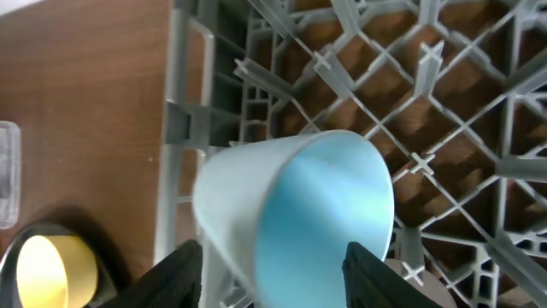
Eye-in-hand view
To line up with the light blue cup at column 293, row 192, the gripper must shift right.
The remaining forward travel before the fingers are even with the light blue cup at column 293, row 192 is 2in.
